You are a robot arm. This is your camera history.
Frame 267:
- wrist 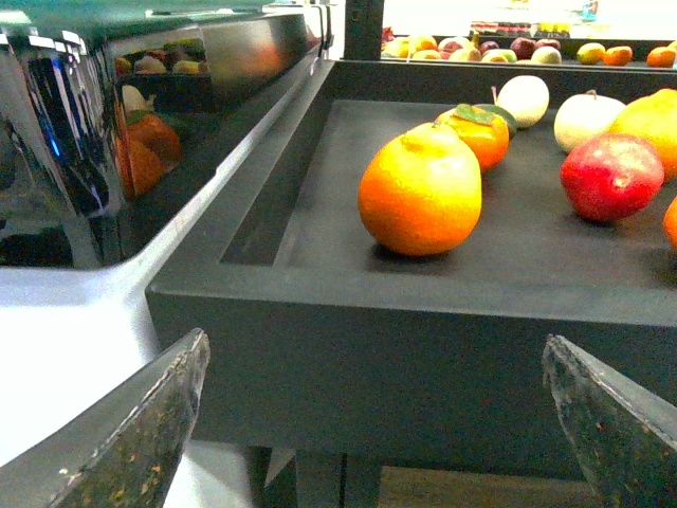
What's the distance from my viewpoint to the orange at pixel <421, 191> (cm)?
Approx. 27.1 centimeters
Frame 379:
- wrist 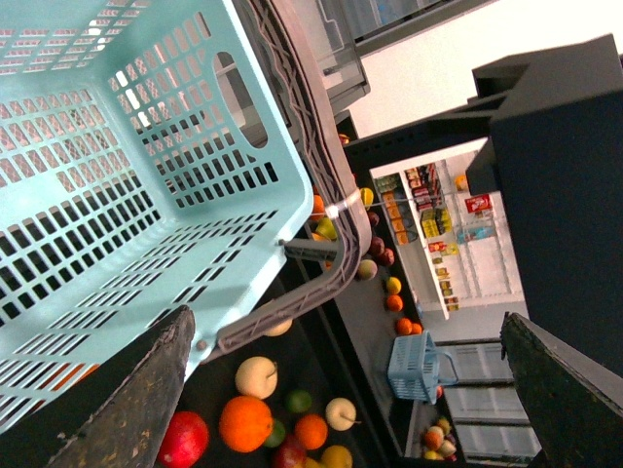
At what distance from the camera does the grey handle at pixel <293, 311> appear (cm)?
Approx. 25.5 centimeters
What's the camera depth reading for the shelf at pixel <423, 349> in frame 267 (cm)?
Approx. 17.8 centimeters
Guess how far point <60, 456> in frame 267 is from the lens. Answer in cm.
Approx. 6.1 centimeters
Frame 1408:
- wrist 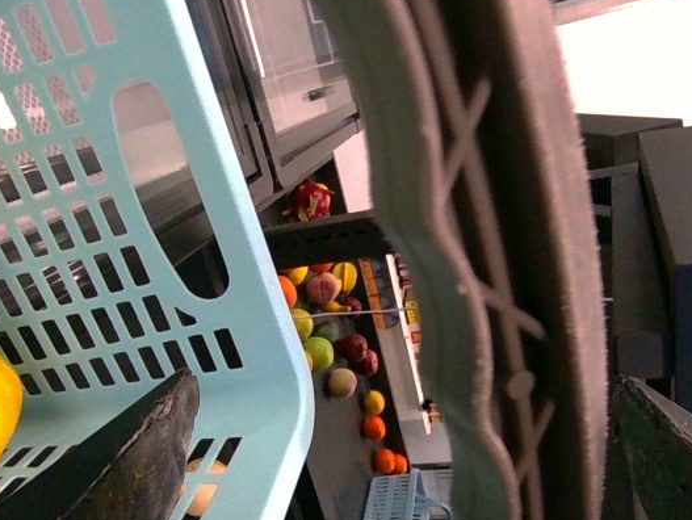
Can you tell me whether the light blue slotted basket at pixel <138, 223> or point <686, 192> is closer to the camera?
The light blue slotted basket at pixel <138, 223>
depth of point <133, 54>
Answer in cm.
Approx. 23.2 centimeters
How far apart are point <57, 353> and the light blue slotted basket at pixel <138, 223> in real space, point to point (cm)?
Approx. 9.9 centimeters
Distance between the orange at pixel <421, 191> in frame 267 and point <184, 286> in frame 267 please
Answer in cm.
Approx. 16.1 centimeters
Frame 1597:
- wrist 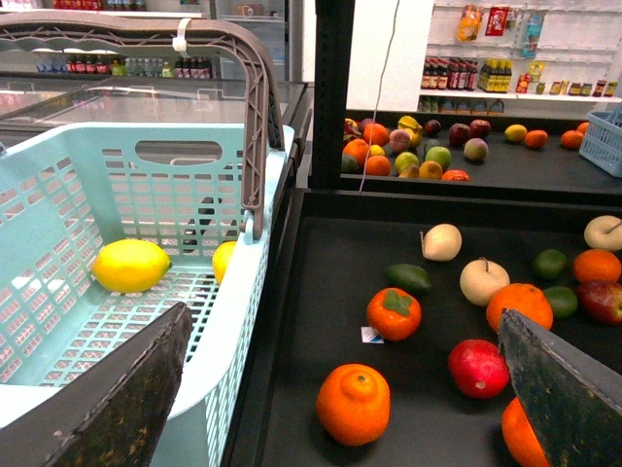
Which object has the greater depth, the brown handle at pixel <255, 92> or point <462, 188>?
Point <462, 188>
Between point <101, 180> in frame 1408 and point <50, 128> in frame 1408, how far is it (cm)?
Approx. 3.3 centimeters
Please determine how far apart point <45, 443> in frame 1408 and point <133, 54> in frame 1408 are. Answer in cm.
Approx. 20.8 centimeters
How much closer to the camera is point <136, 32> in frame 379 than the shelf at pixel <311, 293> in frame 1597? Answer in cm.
37.1 centimeters
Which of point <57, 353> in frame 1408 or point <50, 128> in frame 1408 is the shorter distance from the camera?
Point <50, 128> in frame 1408
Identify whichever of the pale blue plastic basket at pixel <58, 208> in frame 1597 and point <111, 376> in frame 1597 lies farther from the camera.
The pale blue plastic basket at pixel <58, 208> in frame 1597
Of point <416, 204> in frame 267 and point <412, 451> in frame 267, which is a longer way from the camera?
Point <416, 204> in frame 267
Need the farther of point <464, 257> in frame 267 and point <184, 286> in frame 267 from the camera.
Point <464, 257> in frame 267
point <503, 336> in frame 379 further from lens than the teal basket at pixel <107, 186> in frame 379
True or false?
False
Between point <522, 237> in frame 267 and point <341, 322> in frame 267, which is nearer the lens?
Point <341, 322> in frame 267
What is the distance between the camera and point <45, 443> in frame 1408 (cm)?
Approx. 28.4 centimeters
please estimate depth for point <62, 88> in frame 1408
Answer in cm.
Approx. 24.6 centimeters
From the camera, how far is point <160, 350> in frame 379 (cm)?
Approx. 8.1 centimeters
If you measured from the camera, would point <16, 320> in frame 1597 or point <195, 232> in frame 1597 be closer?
Point <16, 320> in frame 1597
